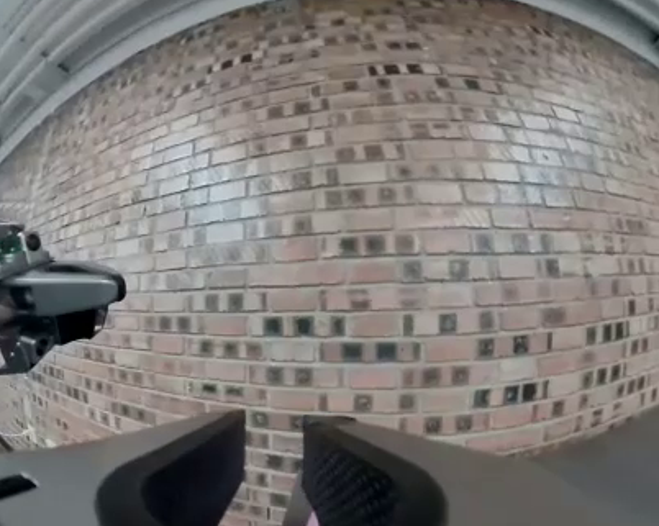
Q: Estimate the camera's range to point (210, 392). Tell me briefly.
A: 557 mm from the camera.
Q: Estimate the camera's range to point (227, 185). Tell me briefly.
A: 652 mm from the camera.
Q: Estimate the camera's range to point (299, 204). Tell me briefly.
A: 628 mm from the camera.
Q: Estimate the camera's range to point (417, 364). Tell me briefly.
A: 549 mm from the camera.
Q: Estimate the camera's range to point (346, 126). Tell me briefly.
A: 658 mm from the camera.
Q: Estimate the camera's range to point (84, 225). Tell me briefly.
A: 681 mm from the camera.
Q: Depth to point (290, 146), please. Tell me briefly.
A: 658 mm.
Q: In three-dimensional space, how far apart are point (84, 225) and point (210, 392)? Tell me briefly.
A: I'd say 834 mm.
